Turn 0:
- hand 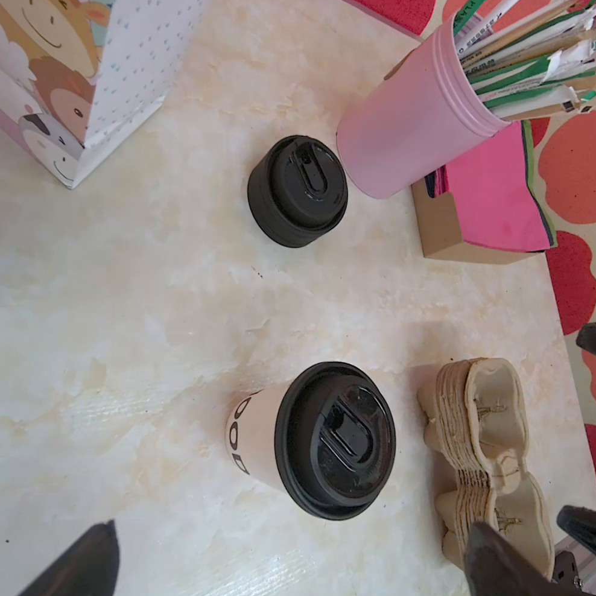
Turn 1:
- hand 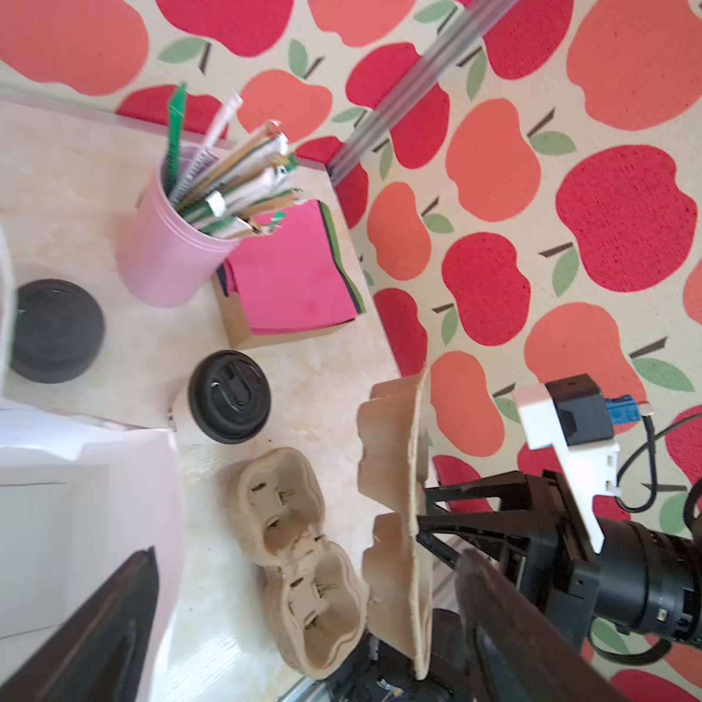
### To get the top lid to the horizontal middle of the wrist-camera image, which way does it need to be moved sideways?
Right.

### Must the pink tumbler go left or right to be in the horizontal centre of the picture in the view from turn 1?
Right.

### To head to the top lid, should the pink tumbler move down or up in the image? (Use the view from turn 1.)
Down.

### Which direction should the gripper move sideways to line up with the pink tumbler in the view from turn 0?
Right.

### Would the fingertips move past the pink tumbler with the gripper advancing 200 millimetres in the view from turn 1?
No.

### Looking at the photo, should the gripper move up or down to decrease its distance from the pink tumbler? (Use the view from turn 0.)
Up.

